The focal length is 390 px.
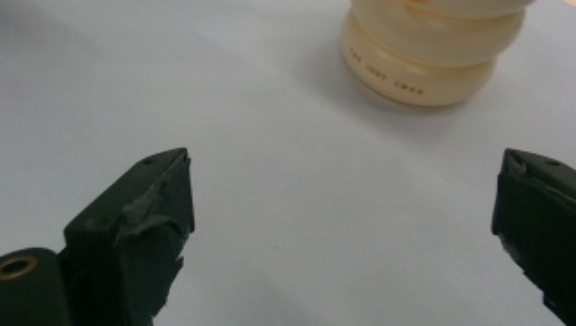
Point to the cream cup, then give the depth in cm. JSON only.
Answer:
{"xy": [437, 20], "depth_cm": 19.6}

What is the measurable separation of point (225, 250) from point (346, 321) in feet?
0.209

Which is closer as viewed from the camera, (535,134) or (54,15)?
(535,134)

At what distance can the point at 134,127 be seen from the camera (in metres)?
0.223

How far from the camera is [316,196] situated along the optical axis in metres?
0.204

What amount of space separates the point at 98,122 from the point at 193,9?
0.386 ft

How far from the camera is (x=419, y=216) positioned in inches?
7.90

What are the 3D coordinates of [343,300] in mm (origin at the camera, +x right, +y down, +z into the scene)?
(25, 62, 175)

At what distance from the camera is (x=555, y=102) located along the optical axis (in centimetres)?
25.6

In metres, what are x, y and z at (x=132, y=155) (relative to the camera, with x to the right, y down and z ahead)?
(-0.083, -0.004, 0.212)

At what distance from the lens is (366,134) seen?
9.07 inches

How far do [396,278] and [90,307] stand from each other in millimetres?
144

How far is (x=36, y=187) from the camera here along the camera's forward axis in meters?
0.198

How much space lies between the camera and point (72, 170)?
20.6cm

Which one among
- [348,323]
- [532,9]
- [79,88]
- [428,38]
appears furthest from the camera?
[532,9]

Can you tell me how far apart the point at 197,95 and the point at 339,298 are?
145 millimetres

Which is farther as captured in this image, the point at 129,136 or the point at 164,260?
the point at 129,136

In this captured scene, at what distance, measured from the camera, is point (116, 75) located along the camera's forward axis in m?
0.246
